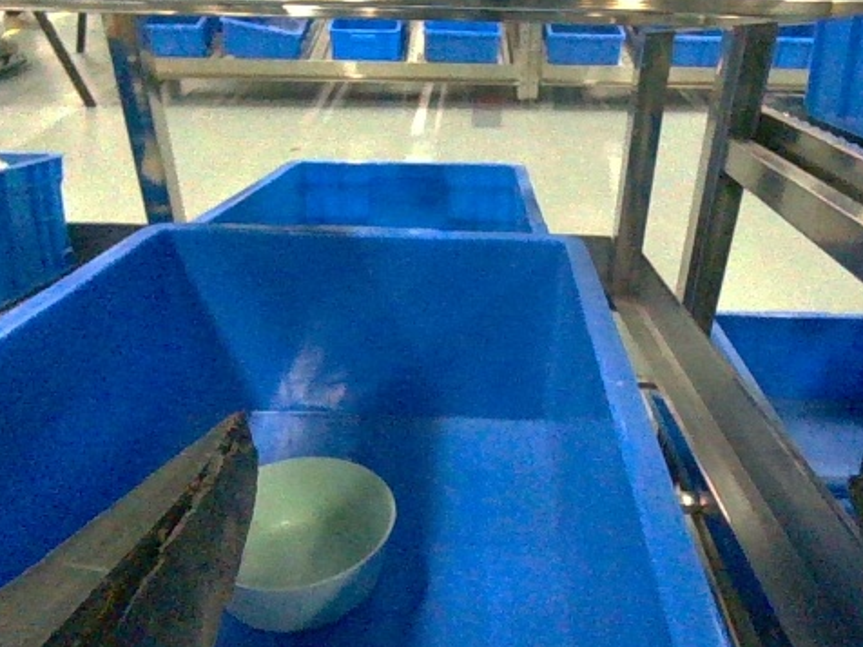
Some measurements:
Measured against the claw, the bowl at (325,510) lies left.
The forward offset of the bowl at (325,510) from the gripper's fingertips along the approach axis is 0.271 metres.
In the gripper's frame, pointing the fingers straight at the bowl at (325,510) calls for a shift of 0.128 metres left and 0.317 metres down.
